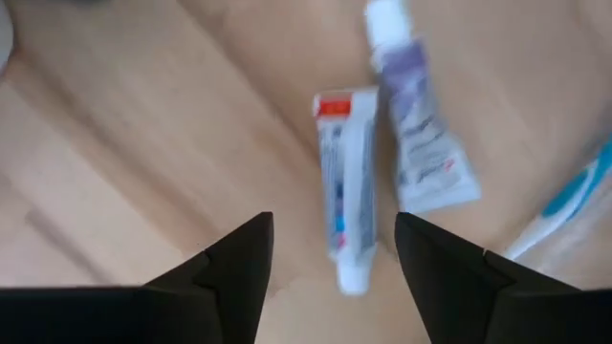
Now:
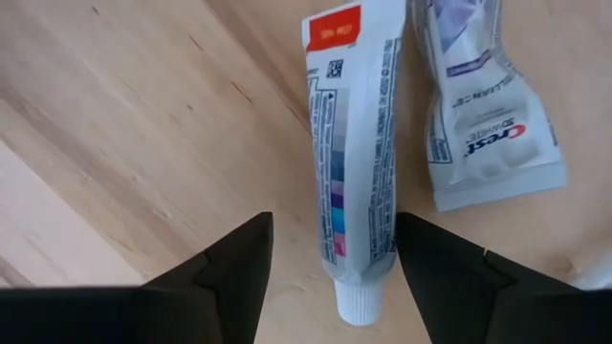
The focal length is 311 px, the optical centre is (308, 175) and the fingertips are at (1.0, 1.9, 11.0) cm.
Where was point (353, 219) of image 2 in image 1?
[349, 223]
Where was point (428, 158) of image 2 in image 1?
[395, 182]
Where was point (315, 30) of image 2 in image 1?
[322, 106]
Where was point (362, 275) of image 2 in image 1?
[356, 260]
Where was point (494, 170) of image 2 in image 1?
[435, 189]
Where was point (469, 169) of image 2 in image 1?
[420, 189]
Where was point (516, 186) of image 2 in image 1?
[449, 199]
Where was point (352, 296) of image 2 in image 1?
[350, 274]
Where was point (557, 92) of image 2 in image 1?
[473, 137]
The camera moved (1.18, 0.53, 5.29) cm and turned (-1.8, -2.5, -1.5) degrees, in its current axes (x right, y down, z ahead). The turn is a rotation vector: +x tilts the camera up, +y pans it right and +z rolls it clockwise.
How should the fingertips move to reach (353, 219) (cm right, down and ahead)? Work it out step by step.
In image 1: (349, 223)
Lens distortion: small, but the parallax is too slight for a reliable depth
Estimated depth ≈ 8.5 cm
Right of the camera = (x − centre x) × depth / focal length = (353 − 308) × 8.5 / 311 = 1.2 cm
Down from the camera = (y − centre y) × depth / focal length = (219 − 175) × 8.5 / 311 = 1.2 cm
From the fingertips = (right, down, depth) − fingertips = (1.2, 1.2, 8.5) − (1.0, 1.9, 11.0) = (0.2, -0.7, -2.5) cm
Between the fingers? maybe
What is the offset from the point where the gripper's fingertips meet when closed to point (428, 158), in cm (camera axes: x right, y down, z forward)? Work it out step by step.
In image 1: (395, 182)
Lens distortion: small
Without the rotation = (395, 182) rotated by (1.8, 2.5, 1.5) degrees = (410, 175)
Parallax in x = 410 − 428 = -18 px
Pixels from centre = 410 − 308 = 102 px
Depth = (focal length × move right − pixels from centre × move ahead) / parallax = (311 × 1.18 − 102 × 5.29) / (-18) = (366.98 − 539.58) / (-18) = -172.6 / (-18) = 9.6 cm
Right of the camera = (x − centre x) × depth / focal length = (428 − 308) × 9.6 / 311 = 3.7 cm
Down from the camera = (y − centre y) × depth / focal length = (158 − 175) × 9.6 / 311 = -0.5 cm
From the fingertips = (right, down, depth) − fingertips = (3.7, -0.5, 9.6) − (1.0, 1.9, 11.0) = (2.7, -2.4, -1.4) cm
Between the fingers? no
